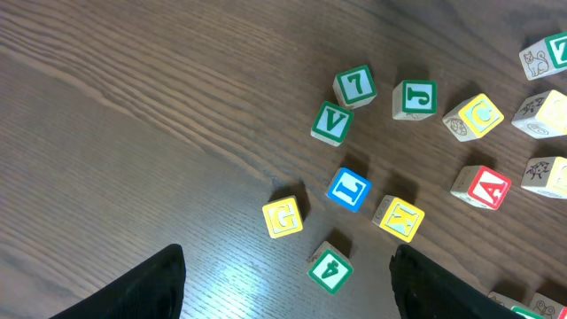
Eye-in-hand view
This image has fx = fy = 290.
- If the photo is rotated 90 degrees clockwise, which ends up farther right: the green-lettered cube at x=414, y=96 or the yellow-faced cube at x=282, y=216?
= the green-lettered cube
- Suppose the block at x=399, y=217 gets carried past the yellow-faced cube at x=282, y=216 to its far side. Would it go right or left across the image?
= left
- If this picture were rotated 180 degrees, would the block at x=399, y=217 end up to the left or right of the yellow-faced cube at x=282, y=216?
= left
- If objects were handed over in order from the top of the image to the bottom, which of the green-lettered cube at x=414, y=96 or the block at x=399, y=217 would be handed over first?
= the green-lettered cube
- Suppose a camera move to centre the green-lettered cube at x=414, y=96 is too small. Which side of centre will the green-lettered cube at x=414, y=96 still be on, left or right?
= right
